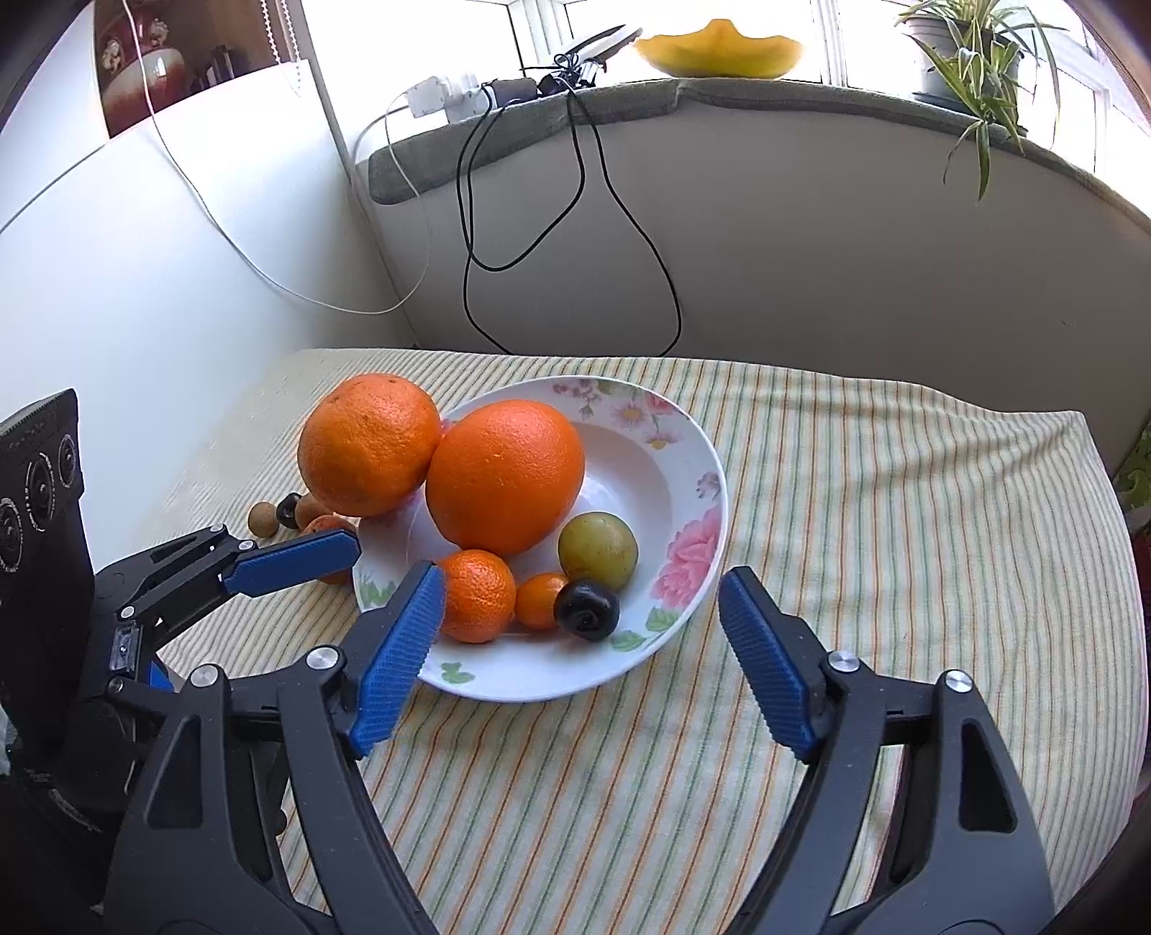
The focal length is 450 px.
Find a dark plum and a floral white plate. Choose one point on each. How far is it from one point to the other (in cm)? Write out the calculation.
Dark plum: pixel (585, 608), depth ≈ 15.0 cm
Floral white plate: pixel (547, 687), depth ≈ 13.9 cm
Difference across the image ≈ 3.0 cm
Depth difference = 15.0 − 13.9 = 1.1 cm
Distance = √(difference across the image² + depth difference²) = √(3.0² + 1.1²) = 3.2 cm
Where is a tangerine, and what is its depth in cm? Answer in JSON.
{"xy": [475, 594], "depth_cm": 15.7}
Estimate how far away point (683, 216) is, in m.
0.393
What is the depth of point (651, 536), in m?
0.194
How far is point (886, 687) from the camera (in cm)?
6.0
